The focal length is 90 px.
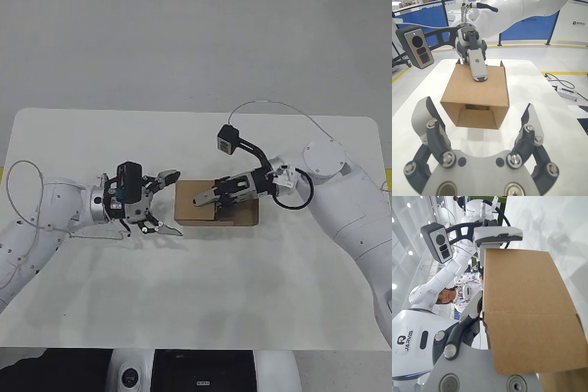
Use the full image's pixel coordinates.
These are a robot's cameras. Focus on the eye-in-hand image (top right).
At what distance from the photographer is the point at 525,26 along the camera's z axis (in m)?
2.509

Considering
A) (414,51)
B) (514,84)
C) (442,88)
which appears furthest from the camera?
(514,84)

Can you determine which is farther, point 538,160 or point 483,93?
point 483,93

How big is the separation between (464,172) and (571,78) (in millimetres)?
2072

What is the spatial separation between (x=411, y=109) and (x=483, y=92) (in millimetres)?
314

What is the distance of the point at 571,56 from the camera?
7.326 feet

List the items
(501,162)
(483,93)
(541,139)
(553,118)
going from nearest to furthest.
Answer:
1. (501,162)
2. (541,139)
3. (483,93)
4. (553,118)

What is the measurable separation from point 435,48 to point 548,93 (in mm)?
410

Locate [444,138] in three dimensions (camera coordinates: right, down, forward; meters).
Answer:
(-0.039, 0.035, 0.073)

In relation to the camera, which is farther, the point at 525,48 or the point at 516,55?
the point at 525,48

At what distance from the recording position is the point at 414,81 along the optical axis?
4.851 feet

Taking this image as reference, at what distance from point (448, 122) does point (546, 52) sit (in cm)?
296.7

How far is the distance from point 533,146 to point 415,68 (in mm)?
2590

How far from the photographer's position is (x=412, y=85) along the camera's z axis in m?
1.384

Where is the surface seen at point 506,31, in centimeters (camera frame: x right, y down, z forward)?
(49.5, -194.8, 260.8)

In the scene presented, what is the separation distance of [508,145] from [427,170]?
189 mm

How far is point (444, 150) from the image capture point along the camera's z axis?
0.061 meters

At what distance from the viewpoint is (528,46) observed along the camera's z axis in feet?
8.922

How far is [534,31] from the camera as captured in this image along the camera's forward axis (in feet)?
8.523

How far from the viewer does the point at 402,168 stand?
6.22 inches

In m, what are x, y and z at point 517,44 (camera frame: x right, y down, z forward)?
(0.872, -1.693, 2.882)

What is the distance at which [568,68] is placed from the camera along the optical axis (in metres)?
1.799
